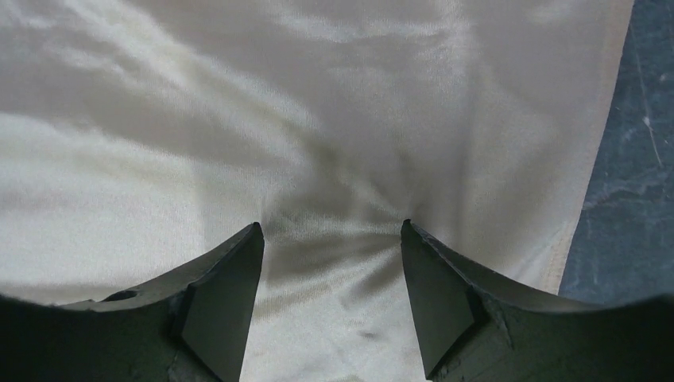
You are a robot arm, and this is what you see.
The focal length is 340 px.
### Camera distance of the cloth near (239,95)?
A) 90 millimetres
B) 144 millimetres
B

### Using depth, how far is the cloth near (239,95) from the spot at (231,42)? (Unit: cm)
2.1 centimetres

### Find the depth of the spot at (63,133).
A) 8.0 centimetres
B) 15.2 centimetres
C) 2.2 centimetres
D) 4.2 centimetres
B

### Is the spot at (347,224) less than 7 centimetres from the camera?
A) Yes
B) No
B

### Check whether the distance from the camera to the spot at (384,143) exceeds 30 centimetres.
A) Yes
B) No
B

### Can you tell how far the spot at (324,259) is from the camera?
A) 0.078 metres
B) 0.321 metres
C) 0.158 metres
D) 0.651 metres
C

